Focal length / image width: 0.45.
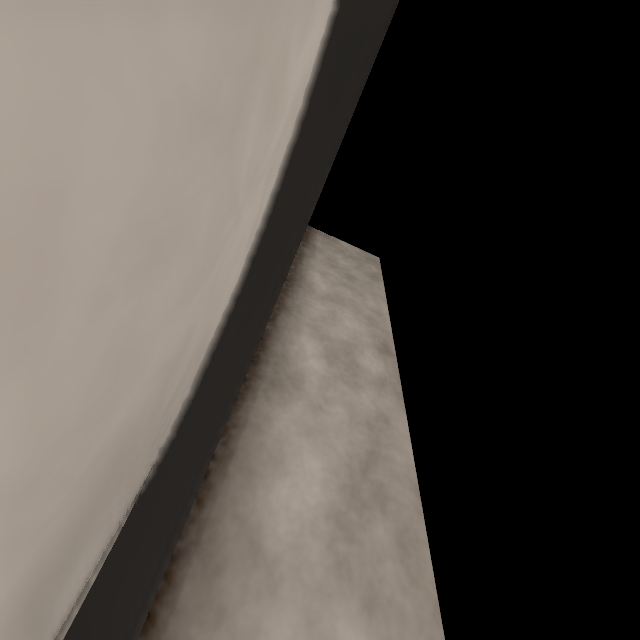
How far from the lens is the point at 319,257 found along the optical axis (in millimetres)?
3356

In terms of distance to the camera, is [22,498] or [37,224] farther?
[22,498]

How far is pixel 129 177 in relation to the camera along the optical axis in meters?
0.34

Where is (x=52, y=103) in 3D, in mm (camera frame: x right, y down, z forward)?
(-194, -157, 223)

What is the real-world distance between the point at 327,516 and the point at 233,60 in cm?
150.9

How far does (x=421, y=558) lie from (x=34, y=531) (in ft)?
4.70

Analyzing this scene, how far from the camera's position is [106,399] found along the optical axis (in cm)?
52.1

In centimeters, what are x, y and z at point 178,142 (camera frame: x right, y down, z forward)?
(-19.2, -24.1, 41.6)

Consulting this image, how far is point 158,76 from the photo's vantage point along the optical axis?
323mm

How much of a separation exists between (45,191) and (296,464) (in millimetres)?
1426

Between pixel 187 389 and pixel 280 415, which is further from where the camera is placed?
pixel 280 415

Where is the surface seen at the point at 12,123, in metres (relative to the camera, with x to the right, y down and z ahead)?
(-0.202, -0.129, 0.202)

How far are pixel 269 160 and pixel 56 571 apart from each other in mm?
1189

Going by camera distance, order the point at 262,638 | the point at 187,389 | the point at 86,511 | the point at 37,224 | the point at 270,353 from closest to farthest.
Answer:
the point at 37,224, the point at 86,511, the point at 262,638, the point at 187,389, the point at 270,353

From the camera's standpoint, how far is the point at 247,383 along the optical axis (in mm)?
1676

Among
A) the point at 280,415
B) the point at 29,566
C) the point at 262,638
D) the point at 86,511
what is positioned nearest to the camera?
the point at 29,566

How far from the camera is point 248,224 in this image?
113.6cm

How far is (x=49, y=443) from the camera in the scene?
401 millimetres

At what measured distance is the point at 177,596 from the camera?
0.95m

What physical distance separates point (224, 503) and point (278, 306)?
141.2 centimetres

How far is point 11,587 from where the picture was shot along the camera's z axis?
0.46 meters

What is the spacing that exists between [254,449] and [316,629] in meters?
0.65

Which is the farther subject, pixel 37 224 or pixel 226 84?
pixel 226 84
